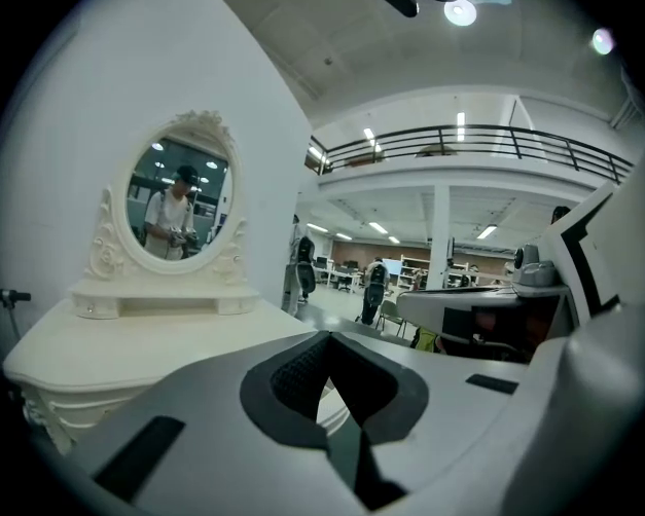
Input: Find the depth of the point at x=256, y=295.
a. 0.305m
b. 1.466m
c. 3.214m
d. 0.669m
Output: d.
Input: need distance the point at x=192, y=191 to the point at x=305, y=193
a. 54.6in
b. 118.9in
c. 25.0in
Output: b.
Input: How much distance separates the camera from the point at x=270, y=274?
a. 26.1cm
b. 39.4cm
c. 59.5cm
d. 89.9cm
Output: d.
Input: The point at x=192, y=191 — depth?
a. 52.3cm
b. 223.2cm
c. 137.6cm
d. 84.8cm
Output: a.
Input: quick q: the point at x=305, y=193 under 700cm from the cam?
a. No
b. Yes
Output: b.
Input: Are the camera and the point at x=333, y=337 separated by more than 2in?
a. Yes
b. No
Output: a.
